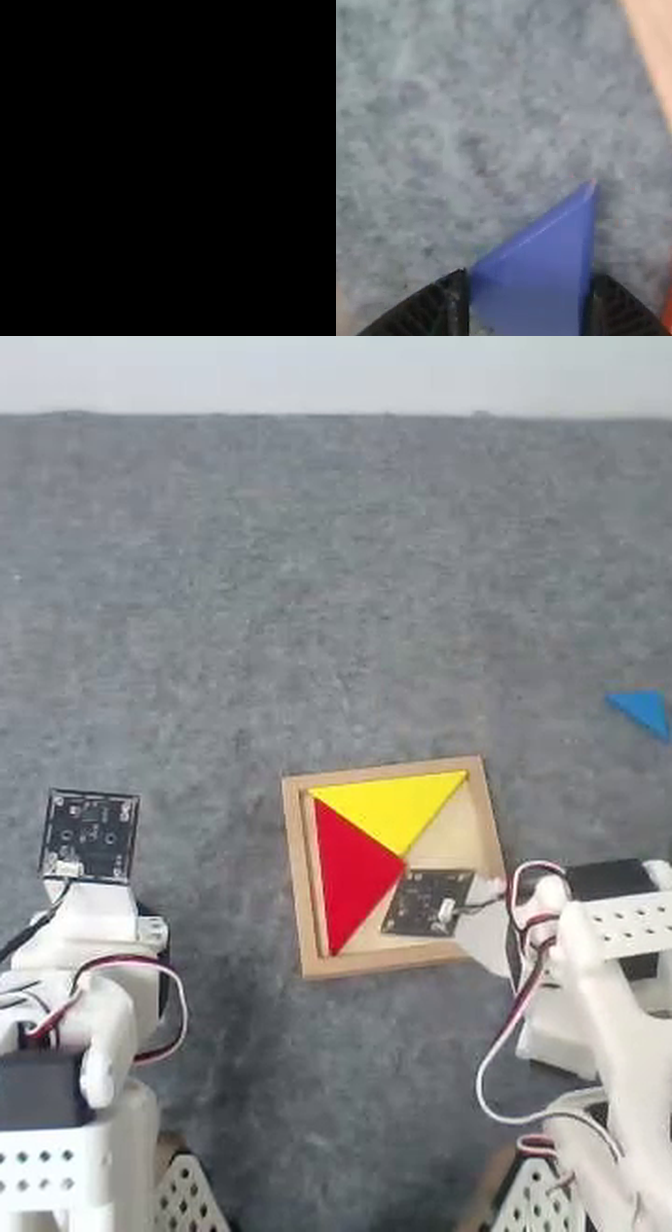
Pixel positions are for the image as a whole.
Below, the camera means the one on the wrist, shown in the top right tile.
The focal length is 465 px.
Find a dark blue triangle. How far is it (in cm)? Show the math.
Position in the image: (538, 277)
Edges: (471, 282), (588, 291)
Span in the image = sqrt((588 - 471)**2 + (291 - 282)**2) = 117 px
Actual span ~ 3.1 cm
Distance = focal length * actual span / span in the image = 465 * 3.1 / 117 = 12.3 cm
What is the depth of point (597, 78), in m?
0.097
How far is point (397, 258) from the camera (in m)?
0.130
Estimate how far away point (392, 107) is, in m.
0.107
